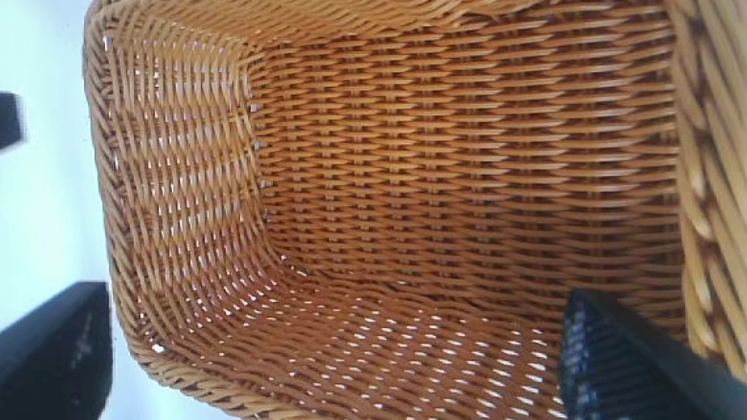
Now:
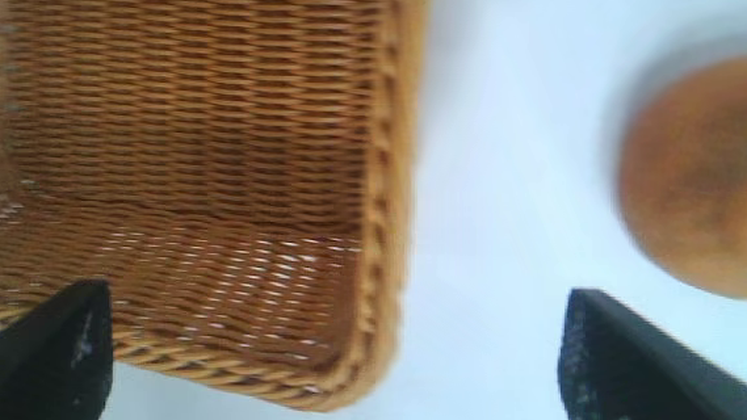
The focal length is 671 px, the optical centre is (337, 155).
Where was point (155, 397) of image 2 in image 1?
out of view
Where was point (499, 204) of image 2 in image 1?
out of view
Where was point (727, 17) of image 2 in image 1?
out of view
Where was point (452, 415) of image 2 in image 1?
out of view
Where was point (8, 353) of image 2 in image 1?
on the gripper
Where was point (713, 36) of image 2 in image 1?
out of view
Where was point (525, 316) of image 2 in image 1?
out of view
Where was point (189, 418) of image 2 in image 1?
out of view
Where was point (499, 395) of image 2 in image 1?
out of view
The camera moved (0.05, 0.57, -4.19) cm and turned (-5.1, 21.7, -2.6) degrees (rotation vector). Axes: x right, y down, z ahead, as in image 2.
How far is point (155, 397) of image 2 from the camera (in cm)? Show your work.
Same point in image 1: out of view, so can't triangulate
Depth by eye ≈ 36.8 cm
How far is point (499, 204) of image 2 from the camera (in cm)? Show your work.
Same point in image 1: out of view, so can't triangulate
Depth by eye ≈ 29.4 cm
